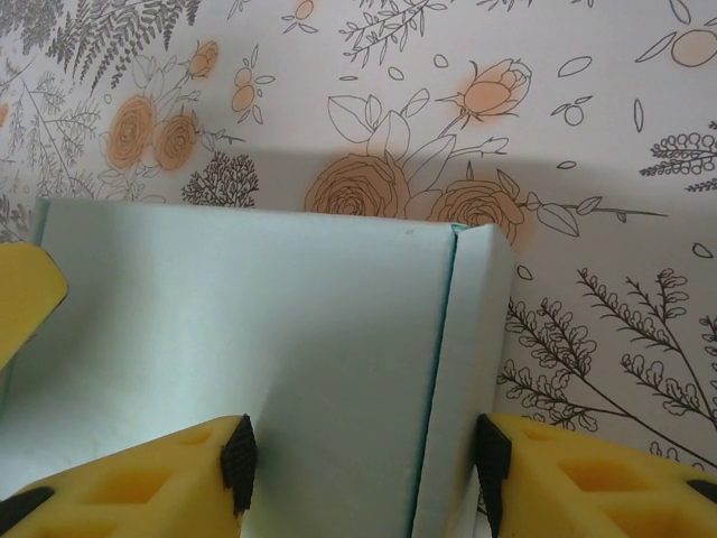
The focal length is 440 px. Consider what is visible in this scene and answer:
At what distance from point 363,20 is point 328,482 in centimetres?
14.8

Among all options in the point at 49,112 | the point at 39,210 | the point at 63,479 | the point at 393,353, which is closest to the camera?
the point at 63,479

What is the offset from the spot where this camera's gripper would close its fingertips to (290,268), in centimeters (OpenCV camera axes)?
(-1.7, -3.6, 0.7)

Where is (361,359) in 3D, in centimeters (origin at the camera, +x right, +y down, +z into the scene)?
(0.0, 1.8, 8.9)

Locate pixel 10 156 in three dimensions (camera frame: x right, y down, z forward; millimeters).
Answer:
(-238, -76, 293)

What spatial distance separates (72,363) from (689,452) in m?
0.161

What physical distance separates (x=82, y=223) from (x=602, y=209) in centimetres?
15.1

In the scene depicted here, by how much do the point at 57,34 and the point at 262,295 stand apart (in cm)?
30.4

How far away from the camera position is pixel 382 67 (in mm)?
148

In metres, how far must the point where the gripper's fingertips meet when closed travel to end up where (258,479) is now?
0.027

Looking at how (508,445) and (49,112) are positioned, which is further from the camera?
(49,112)

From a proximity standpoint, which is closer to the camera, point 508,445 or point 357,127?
point 508,445

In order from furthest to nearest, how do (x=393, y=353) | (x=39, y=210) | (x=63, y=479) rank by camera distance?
(x=39, y=210) > (x=393, y=353) > (x=63, y=479)

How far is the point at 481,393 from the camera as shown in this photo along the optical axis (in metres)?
0.093

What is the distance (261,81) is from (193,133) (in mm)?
42

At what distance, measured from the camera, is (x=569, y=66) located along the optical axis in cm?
11.6

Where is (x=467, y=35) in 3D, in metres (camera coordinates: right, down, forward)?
(0.033, -0.072, 0.133)

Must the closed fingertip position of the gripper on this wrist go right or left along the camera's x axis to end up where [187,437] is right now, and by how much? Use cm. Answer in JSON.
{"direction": "left", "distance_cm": 3.3}

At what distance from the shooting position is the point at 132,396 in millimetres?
117

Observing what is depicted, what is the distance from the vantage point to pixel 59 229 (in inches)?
5.60

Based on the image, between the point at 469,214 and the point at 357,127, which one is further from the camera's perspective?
the point at 357,127

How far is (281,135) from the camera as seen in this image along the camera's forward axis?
6.56 inches

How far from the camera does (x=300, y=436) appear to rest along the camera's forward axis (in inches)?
3.68

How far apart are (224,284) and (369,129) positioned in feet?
0.240

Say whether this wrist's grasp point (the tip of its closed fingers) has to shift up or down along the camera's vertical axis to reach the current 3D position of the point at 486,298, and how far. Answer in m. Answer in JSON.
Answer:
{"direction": "up", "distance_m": 0.030}

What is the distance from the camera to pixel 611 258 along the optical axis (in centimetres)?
10.4

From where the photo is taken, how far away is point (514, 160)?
4.71 inches
